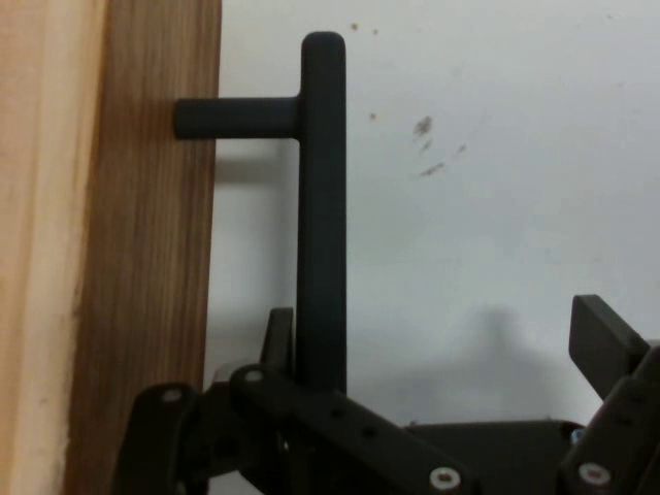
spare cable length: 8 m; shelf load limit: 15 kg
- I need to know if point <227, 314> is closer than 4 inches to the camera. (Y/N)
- N
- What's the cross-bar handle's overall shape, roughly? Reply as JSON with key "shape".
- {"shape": "straight bar with a perpendicular post"}
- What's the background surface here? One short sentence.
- It's a whitish surface with a few brown marks, next to a strip of wood.
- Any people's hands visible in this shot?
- No, none visible.
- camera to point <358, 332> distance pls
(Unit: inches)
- ~9.5 inches
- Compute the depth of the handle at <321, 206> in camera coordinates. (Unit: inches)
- ~6.9 inches
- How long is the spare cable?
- 8 m
